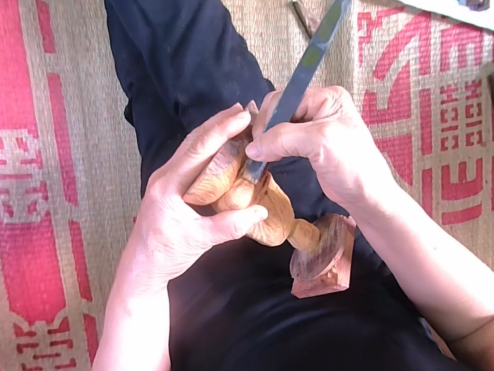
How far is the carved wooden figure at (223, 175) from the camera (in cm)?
25.1
